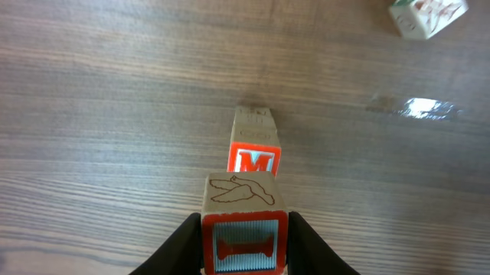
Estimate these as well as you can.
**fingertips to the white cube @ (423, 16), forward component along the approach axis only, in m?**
0.12

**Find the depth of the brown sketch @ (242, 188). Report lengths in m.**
0.10

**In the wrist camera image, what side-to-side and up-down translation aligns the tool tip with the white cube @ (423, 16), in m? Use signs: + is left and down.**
[-0.12, -0.07]

